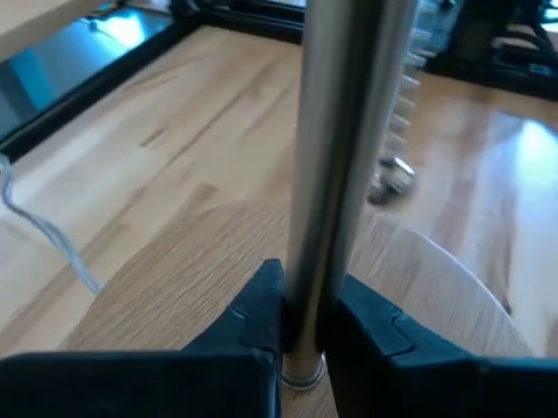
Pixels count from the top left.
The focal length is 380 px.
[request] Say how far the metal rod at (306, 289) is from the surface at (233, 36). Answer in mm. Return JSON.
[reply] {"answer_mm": 554}
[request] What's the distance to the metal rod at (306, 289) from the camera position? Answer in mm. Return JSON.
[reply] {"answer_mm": 80}
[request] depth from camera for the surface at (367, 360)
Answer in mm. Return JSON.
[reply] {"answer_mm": 65}
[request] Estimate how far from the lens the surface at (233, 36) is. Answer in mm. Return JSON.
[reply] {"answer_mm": 555}
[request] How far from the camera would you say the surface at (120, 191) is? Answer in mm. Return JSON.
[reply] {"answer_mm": 340}
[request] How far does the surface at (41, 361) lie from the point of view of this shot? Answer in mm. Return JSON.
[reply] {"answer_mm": 35}
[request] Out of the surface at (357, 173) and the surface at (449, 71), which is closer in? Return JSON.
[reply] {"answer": "surface at (357, 173)"}
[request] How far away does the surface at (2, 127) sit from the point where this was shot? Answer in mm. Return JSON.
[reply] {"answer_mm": 386}
